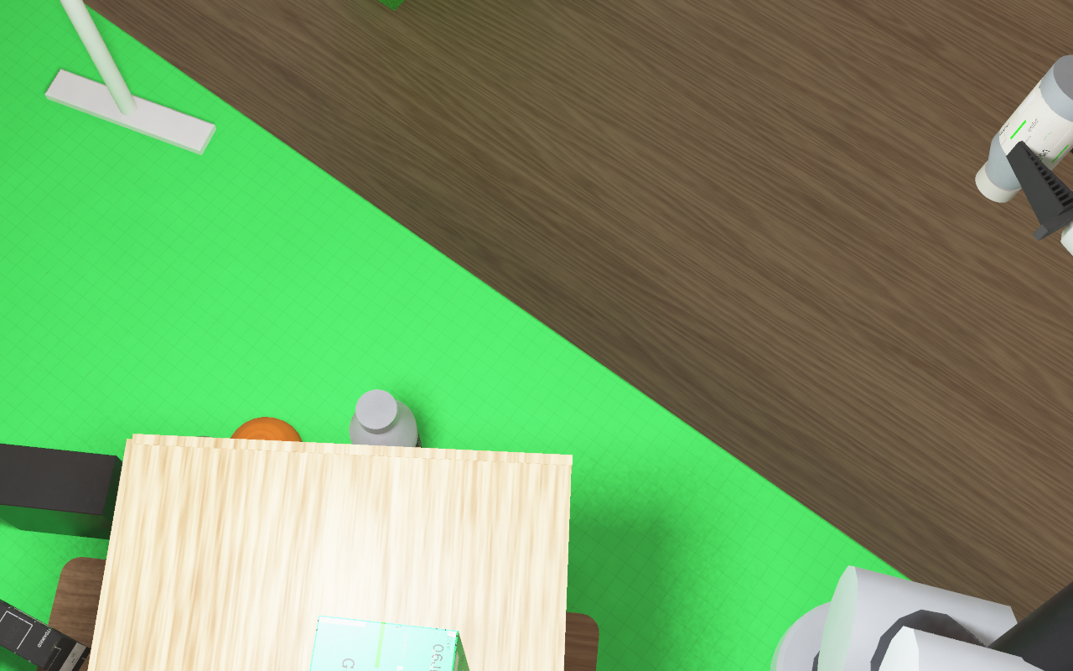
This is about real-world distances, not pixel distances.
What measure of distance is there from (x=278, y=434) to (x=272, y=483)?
0.819ft

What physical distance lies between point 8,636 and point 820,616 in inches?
24.15

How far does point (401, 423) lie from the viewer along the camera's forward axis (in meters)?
0.95

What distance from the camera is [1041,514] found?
1.83m

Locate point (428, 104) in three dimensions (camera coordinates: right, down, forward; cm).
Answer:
(-17.3, -37.2, 206.2)

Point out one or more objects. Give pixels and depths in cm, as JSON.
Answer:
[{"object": "box", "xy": [59, 491], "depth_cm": 96.2}]

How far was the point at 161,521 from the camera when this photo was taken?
770 mm

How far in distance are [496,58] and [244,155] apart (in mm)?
983

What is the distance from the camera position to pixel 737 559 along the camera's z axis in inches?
41.26

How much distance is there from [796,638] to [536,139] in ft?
3.94

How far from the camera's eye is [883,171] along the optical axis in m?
2.03

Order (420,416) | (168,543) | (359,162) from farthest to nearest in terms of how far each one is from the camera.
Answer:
(359,162) → (420,416) → (168,543)

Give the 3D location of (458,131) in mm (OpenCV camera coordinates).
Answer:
(-124, -326, 2045)

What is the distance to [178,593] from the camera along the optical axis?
755 mm

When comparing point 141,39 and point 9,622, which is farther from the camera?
point 141,39

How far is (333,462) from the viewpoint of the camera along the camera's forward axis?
0.79m

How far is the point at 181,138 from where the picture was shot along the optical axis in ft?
3.84

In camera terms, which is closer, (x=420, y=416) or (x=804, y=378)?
(x=420, y=416)
